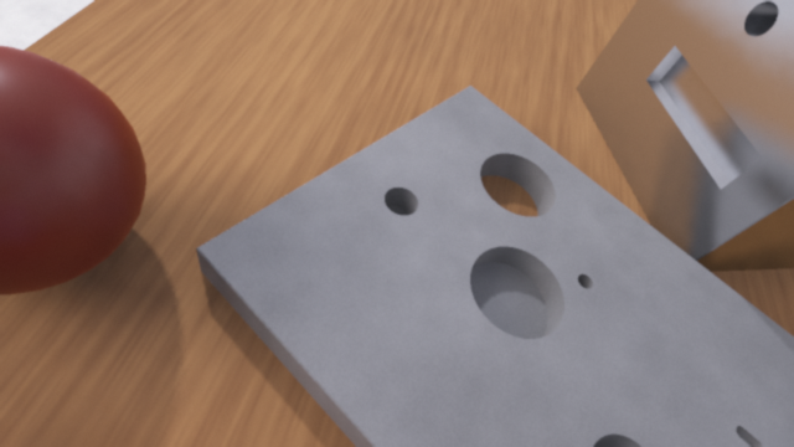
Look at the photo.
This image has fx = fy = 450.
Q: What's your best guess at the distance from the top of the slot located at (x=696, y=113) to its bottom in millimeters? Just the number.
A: 8
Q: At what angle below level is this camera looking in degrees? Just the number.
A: 53
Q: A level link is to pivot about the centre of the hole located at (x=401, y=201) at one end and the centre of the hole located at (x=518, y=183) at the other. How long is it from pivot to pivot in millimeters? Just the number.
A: 56
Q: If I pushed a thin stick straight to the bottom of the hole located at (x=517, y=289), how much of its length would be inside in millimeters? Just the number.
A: 12
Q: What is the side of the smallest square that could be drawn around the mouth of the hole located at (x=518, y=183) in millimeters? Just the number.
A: 35
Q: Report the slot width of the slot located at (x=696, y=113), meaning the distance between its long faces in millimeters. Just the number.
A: 20
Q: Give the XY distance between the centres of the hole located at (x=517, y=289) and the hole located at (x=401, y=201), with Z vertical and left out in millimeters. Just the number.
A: 55
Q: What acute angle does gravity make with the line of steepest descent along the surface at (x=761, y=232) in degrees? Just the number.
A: 0
